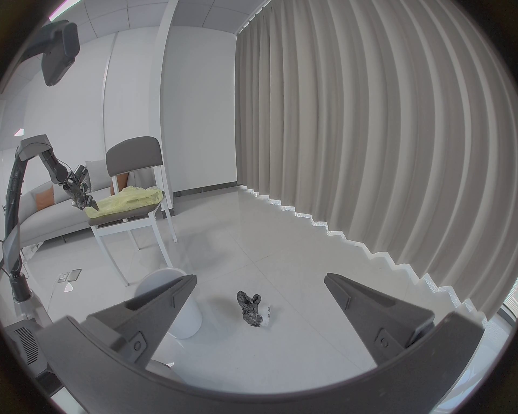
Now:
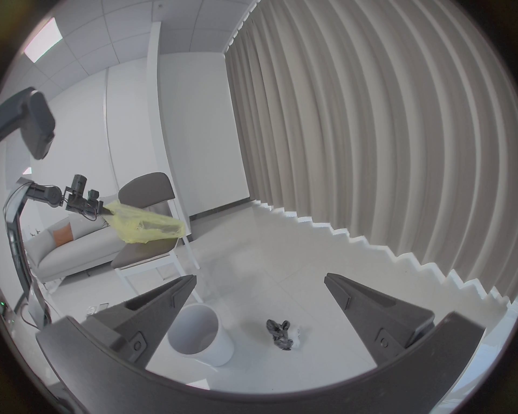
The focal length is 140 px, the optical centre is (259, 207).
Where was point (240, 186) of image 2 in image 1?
[229, 170]
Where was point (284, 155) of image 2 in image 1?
[277, 144]
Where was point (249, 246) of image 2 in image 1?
[229, 226]
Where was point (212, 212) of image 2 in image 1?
[197, 191]
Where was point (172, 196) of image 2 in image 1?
[160, 163]
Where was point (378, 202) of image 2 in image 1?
[360, 199]
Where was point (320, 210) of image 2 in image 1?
[304, 202]
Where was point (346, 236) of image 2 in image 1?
[325, 229]
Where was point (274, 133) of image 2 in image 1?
[271, 120]
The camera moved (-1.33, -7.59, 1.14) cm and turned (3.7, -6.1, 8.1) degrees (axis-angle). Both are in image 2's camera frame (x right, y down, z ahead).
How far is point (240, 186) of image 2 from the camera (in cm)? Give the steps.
In image 1: (229, 170)
Lens distortion: small
Without the rotation = (229, 170) rotated by (-3.7, 6.1, -8.1) degrees = (240, 183)
Parallax in y = 183 − 186 = -3 px, too small to triangulate
Depth ≈ 244.8 cm
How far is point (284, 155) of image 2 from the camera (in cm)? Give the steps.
In image 1: (277, 144)
Lens distortion: small
Without the rotation = (277, 144) rotated by (-3.7, 6.1, -8.1) degrees = (283, 151)
Parallax in y = 151 − 155 = -4 px, too small to triangulate
Depth ≈ 151.5 cm
